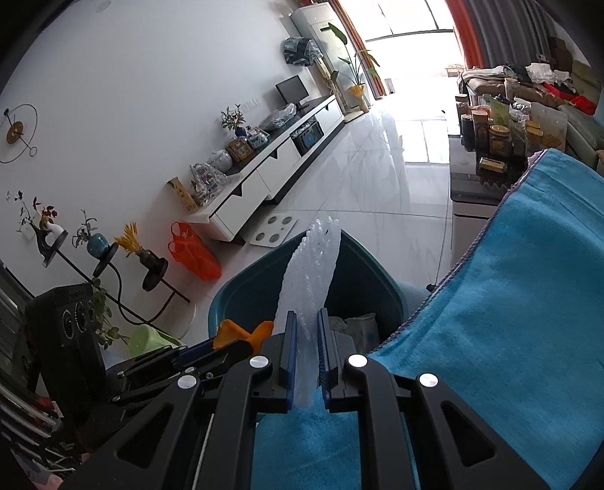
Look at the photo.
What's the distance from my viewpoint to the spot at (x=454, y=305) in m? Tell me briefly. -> Approximately 0.11 m.
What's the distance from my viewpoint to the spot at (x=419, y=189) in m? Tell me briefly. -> Approximately 1.28 m.
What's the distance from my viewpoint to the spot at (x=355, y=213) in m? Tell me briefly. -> Approximately 1.37 m.
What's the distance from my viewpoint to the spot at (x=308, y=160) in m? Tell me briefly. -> Approximately 2.03 m.
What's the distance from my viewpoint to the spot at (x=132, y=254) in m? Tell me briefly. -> Approximately 1.24 m.
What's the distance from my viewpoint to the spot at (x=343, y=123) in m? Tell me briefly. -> Approximately 2.44 m.
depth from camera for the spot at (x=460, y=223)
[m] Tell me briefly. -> 0.58 m, roughly.
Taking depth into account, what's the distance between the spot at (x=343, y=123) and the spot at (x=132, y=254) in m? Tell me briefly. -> Around 2.61 m, point to point.
